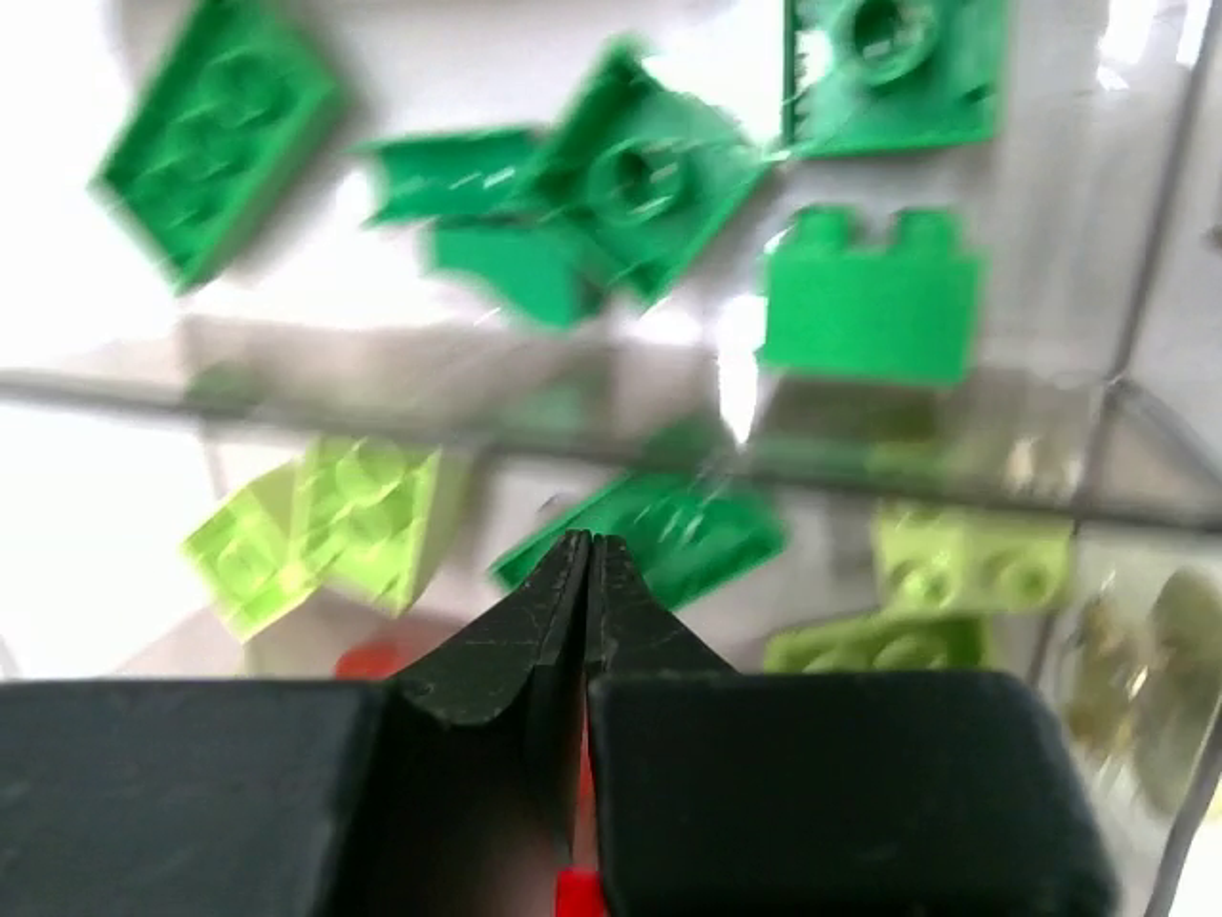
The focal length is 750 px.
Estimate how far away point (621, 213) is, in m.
0.127
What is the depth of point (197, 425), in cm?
20.8
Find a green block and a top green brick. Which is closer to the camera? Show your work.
Green block: at (239, 104), depth ≈ 15.9 cm
Top green brick: at (884, 75), depth ≈ 10.9 cm
Comparison: 10.9 < 15.9
Answer: top green brick
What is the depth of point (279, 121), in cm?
15.8
